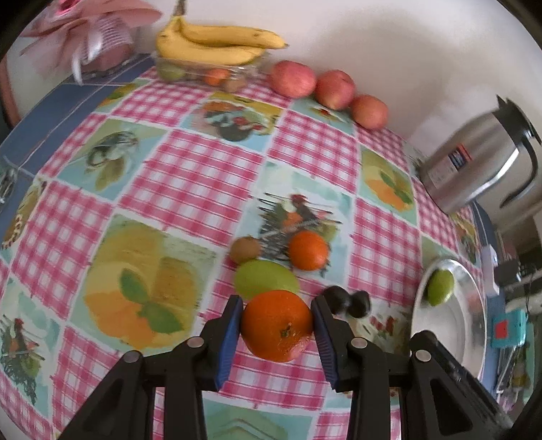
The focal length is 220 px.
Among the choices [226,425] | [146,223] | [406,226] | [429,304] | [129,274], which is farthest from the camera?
[406,226]

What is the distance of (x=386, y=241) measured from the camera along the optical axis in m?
0.247

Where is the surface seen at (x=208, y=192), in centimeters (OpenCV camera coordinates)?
(-6.2, -2.9, 21.5)

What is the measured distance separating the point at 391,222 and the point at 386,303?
112mm

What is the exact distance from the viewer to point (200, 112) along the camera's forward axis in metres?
0.266

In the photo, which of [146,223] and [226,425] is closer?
[226,425]

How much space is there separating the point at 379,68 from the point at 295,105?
0.193 meters

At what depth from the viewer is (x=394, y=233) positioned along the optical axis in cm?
25.8

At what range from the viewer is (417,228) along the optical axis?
0.910 feet

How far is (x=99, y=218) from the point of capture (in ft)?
0.556

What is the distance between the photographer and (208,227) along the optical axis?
0.646 feet

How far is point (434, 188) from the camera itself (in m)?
0.327

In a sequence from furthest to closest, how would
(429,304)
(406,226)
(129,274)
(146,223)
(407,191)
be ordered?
(407,191) > (406,226) > (429,304) > (146,223) > (129,274)

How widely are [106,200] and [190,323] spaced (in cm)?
15.1

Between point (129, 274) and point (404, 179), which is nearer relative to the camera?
point (129, 274)

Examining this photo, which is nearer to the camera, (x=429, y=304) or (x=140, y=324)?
(x=140, y=324)

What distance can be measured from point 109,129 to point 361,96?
16.36 inches

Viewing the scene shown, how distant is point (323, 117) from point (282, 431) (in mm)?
423

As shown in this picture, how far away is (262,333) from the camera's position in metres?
0.093

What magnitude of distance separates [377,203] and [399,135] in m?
0.266

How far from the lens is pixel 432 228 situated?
0.290m

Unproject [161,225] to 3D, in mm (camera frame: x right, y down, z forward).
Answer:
(-101, 3, 185)

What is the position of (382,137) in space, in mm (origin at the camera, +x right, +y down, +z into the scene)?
(218, -169, 374)
